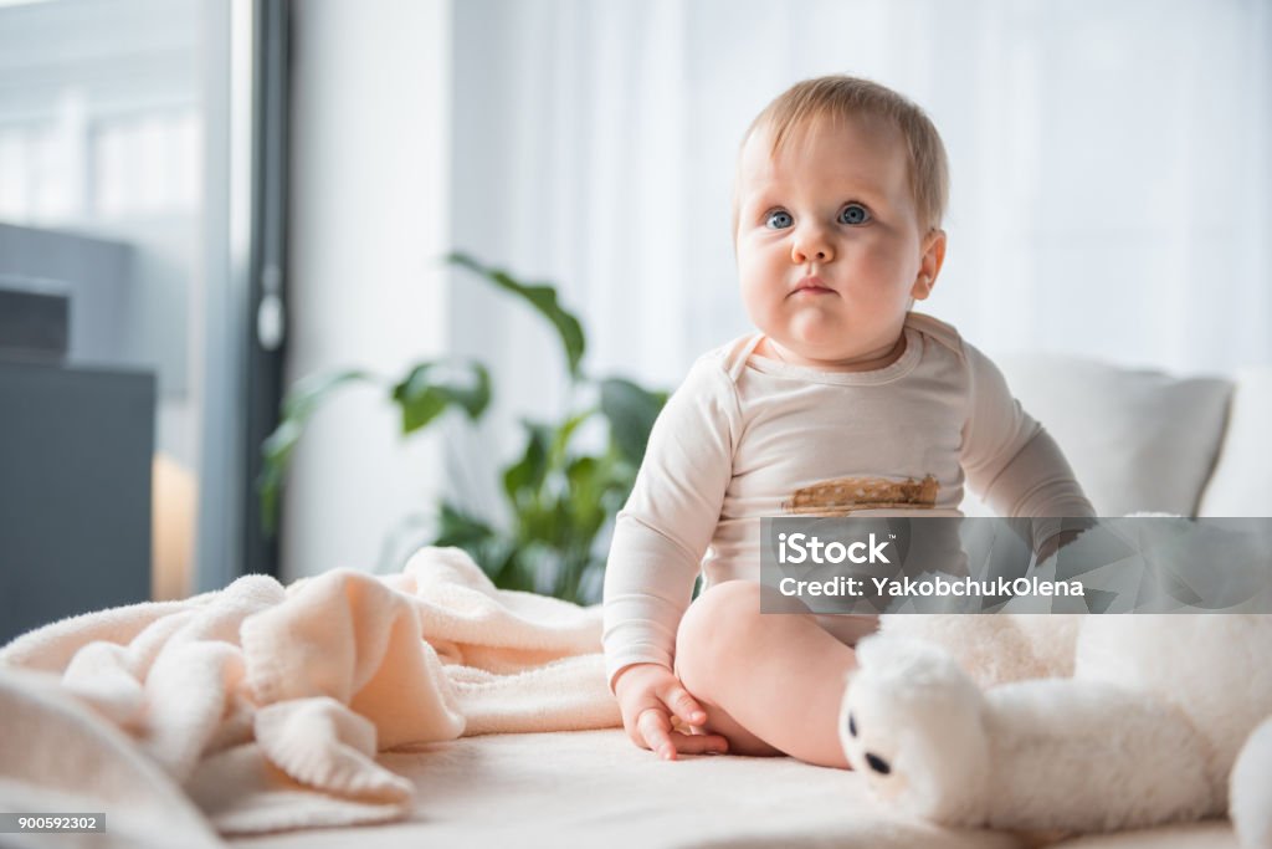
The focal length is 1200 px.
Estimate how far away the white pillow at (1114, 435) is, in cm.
133.9
